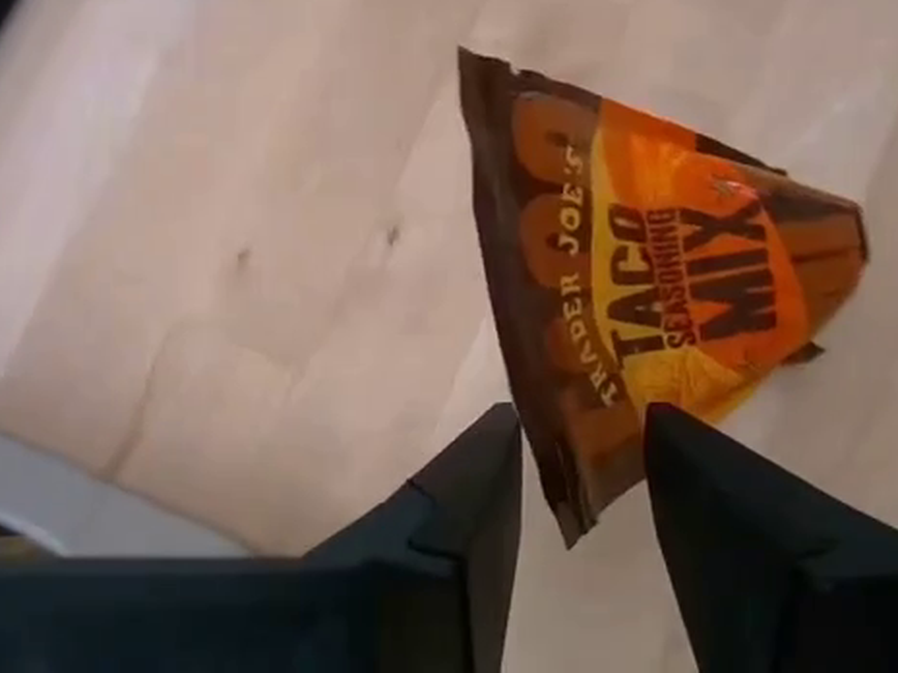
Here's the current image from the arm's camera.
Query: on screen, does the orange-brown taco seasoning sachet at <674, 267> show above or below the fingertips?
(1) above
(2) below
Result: (1) above
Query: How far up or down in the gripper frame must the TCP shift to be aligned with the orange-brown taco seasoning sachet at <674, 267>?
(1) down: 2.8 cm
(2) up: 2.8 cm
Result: (2) up: 2.8 cm
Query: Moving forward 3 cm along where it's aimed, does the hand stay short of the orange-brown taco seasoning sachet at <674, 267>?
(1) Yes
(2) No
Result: (2) No
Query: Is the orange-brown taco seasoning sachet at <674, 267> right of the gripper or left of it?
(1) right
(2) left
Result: (1) right
